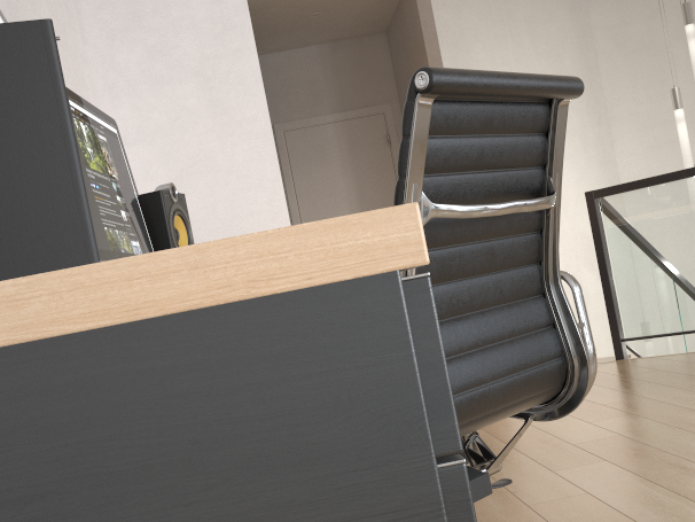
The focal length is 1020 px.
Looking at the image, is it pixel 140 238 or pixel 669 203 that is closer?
pixel 140 238

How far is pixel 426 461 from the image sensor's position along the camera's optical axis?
2.18 ft

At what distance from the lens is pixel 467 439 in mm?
1974

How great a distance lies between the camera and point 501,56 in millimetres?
7361

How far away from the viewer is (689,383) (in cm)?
456

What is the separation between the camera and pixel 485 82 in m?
1.55

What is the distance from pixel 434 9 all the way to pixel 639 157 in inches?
103

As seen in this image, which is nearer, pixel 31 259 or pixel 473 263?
pixel 31 259

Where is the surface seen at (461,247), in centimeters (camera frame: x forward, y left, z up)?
(165, -18, 2)

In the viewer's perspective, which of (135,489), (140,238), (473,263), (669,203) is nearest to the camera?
(135,489)

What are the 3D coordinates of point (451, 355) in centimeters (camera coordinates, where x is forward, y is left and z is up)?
(161, -16, -15)

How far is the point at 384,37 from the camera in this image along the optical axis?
27.5 ft

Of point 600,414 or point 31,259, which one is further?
point 600,414

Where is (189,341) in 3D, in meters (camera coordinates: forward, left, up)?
(0.66, 0.10, -0.05)

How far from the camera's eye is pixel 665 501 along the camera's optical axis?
265 centimetres

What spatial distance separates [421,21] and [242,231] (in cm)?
362

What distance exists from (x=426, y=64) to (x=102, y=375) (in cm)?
649

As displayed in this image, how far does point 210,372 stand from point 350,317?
3.8 inches

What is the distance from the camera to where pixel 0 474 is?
64 cm

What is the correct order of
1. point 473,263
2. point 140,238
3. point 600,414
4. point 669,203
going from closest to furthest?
point 473,263, point 140,238, point 600,414, point 669,203

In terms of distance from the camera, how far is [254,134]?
368 centimetres

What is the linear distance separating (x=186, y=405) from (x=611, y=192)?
5.51 m

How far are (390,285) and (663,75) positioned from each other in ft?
27.6
